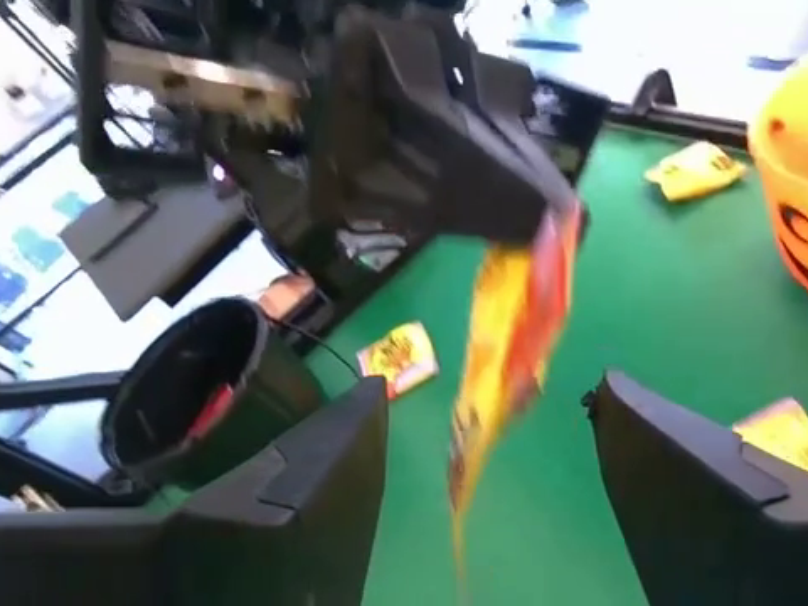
Move the jaws to point at the yellow candy packet at pixel 778,428: how far each way? No need to be exact. Answer in a sentence.
Answer:
The offset is 20 centimetres to the right and 14 centimetres down.
How far into the scene is the yellow candy packet at pixel 778,428, counting from the camera? No need to be exact. Answer in a sentence.
Answer:
It's 35 centimetres away.
